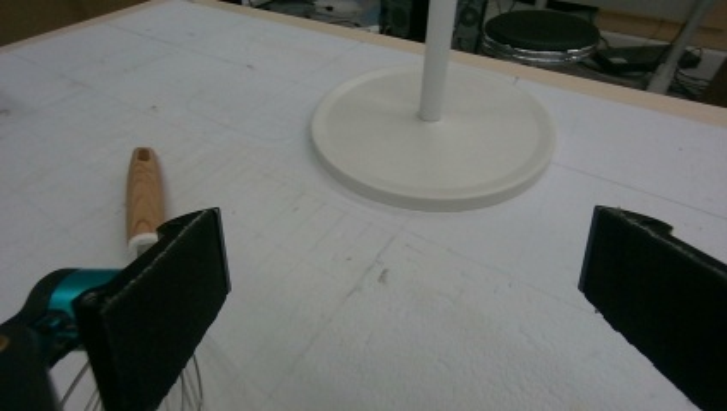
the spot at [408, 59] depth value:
432 mm.
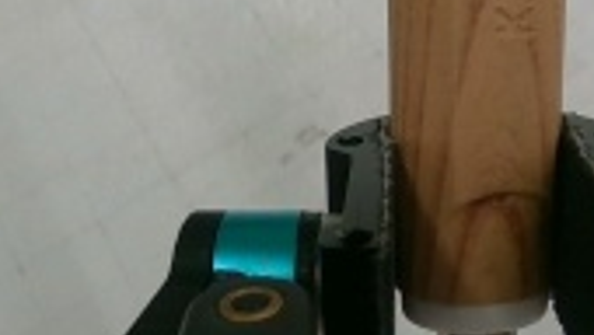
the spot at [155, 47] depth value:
242 mm.
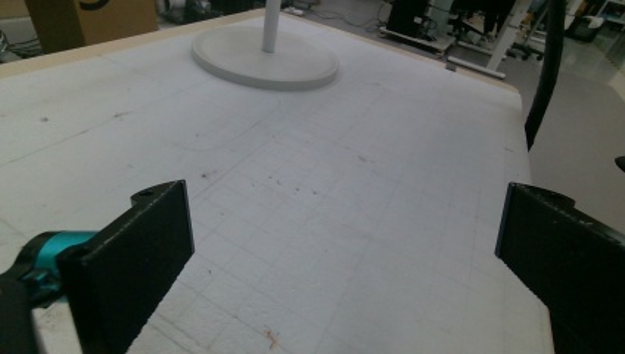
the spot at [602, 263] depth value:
66 mm.
